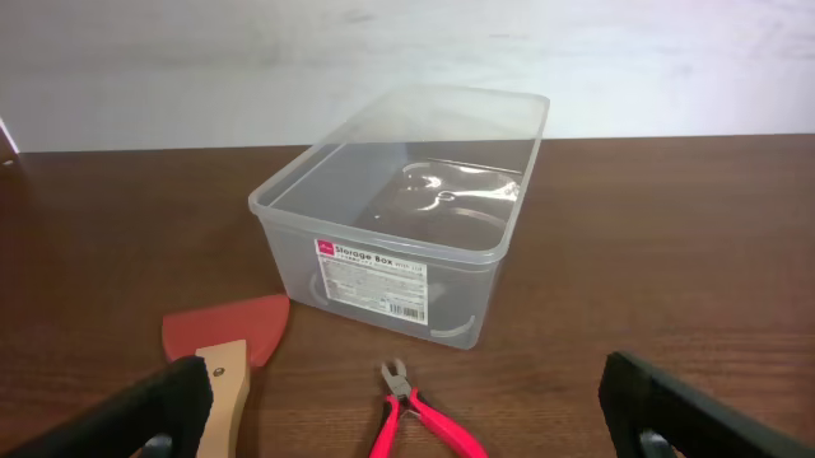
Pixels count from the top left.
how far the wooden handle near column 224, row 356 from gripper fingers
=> The wooden handle near column 224, row 356 is 231 mm away.
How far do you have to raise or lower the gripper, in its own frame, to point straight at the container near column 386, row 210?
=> Go 113 mm down.
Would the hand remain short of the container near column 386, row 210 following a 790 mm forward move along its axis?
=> No.
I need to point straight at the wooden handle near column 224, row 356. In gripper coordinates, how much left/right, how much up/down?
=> Shift 126 mm left and 130 mm down.
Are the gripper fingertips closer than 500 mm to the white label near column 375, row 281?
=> Yes.
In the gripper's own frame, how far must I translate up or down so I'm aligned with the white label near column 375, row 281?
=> Move the gripper 82 mm down.
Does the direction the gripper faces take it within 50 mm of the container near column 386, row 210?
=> No.
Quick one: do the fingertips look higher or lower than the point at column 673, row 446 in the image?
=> In the image, the fingertips appear higher than the point at column 673, row 446.
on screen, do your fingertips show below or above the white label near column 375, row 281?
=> In the photo, the fingertips are below the white label near column 375, row 281.
